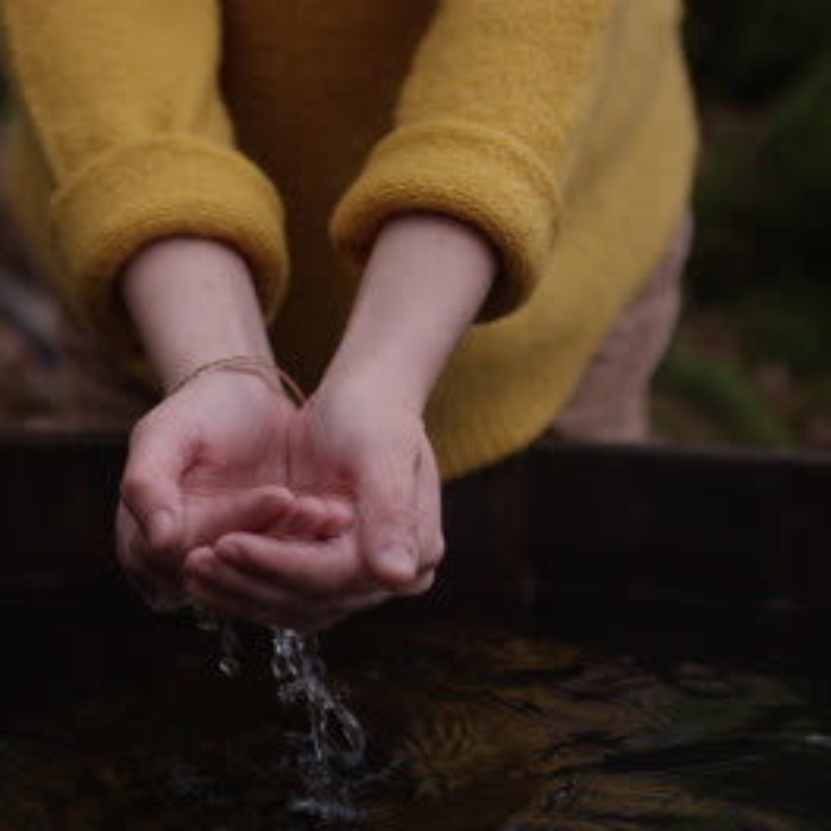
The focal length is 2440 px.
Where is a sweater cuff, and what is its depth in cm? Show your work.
Position in the image: (155, 212)
Edges: (58, 256), (272, 190)
Size in pixels = sqrt((272 - 58)**2 + (256 - 190)**2) = 224 px
True size ~ 11.9 cm
Distance from the camera = focal length * true size / size in pixels = 2440 * 11.9 / 224 = 129.6 cm
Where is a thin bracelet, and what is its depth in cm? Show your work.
Position in the image: (247, 366)
Edges: (180, 379), (297, 385)
Size in pixels = sqrt((297 - 180)**2 + (385 - 379)**2) = 117 px
True size ~ 5.8 cm
Distance from the camera = focal length * true size / size in pixels = 2440 * 5.8 / 117 = 121.0 cm
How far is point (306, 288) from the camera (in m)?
1.51
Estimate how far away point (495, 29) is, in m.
1.31
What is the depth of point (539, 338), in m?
1.49
